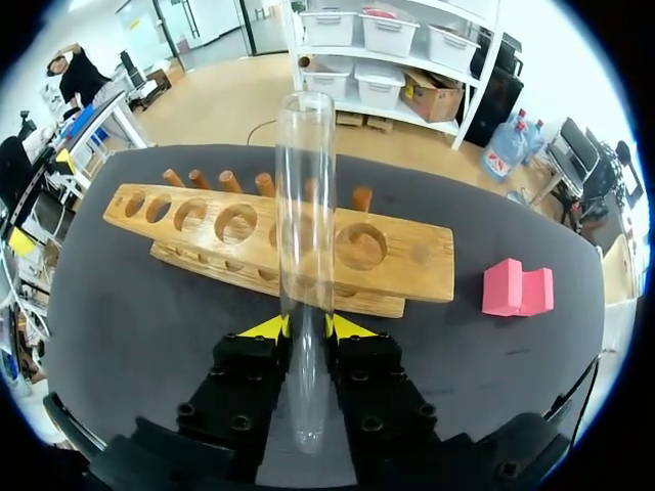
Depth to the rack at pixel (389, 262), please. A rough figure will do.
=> 3 inches
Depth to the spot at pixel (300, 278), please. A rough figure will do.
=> 3 inches
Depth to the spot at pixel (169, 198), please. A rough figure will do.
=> 4 inches
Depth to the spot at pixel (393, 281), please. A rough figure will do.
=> 3 inches
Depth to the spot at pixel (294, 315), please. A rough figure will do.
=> 3 inches
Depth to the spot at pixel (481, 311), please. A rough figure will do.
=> 6 inches
